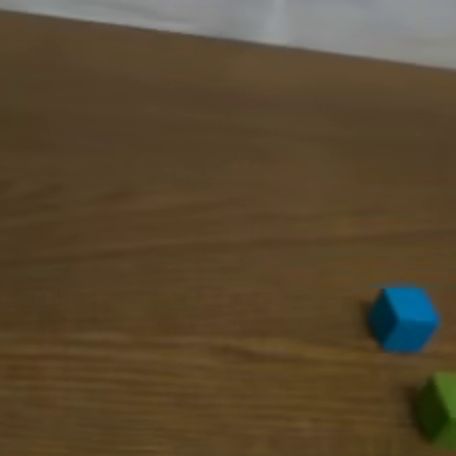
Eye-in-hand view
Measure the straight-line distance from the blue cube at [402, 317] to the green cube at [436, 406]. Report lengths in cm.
5.1 cm.
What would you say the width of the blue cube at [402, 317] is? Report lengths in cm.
3.7 cm.
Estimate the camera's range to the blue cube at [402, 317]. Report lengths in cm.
36.9 cm.
